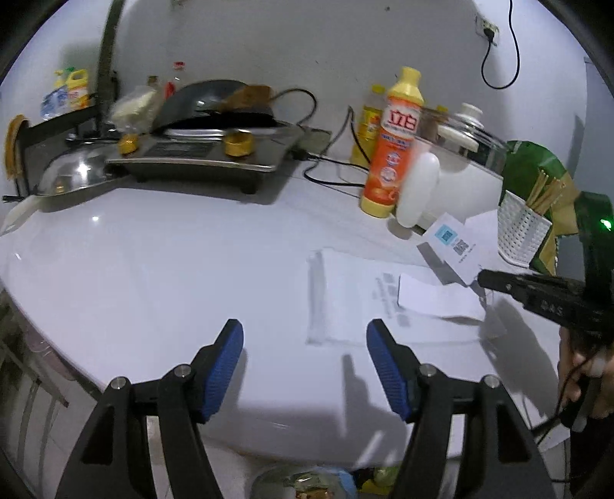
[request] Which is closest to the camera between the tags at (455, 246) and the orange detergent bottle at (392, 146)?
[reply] The tags.
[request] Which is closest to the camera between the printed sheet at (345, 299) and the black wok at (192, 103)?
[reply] The printed sheet.
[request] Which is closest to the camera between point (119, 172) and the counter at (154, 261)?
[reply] The counter at (154, 261).
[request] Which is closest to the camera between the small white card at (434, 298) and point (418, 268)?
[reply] The small white card at (434, 298).
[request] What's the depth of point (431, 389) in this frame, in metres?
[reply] It's about 0.063 m away.
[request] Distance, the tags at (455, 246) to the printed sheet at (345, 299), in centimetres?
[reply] Close to 14.5 cm.
